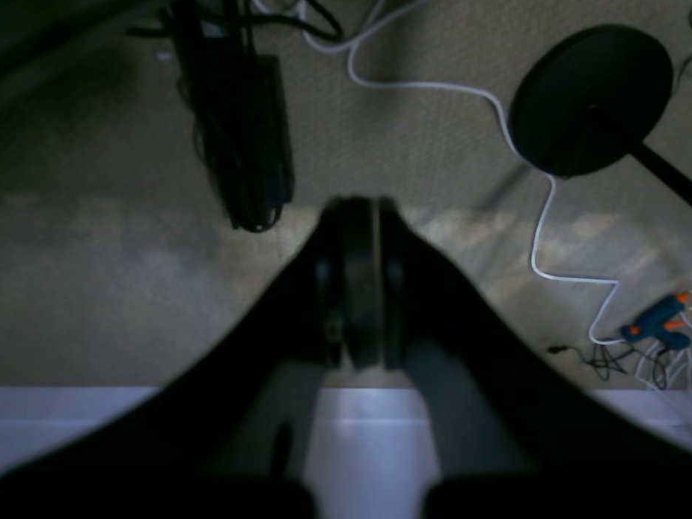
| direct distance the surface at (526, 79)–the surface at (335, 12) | 201 millimeters |
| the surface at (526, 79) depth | 406 millimeters |
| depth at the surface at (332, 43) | 383 millimeters |
